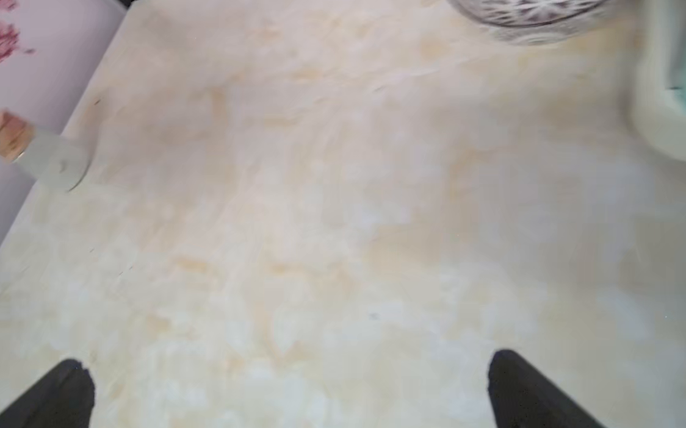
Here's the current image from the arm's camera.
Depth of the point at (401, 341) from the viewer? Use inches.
11.0 inches

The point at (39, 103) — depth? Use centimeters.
57.4 centimeters

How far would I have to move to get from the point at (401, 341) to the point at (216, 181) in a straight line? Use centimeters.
22.3 centimeters

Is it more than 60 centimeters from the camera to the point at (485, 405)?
No

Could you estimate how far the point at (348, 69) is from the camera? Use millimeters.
374 millimeters

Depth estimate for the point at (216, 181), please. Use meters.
0.394 meters

